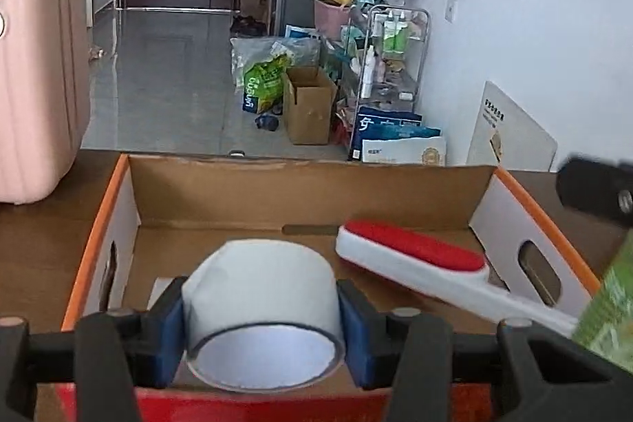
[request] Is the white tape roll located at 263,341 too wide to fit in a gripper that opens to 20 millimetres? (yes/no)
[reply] yes
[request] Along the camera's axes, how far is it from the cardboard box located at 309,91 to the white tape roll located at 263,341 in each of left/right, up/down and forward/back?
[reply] 195 millimetres to the left / 364 millimetres down / 2115 millimetres back
